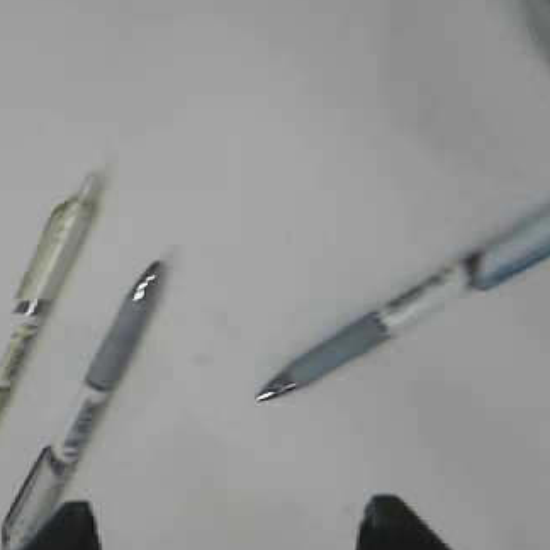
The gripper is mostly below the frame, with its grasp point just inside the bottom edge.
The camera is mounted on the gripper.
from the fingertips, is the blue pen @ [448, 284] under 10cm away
no
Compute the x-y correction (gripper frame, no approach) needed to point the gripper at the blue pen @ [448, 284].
8.3cm right, then 2.8cm down
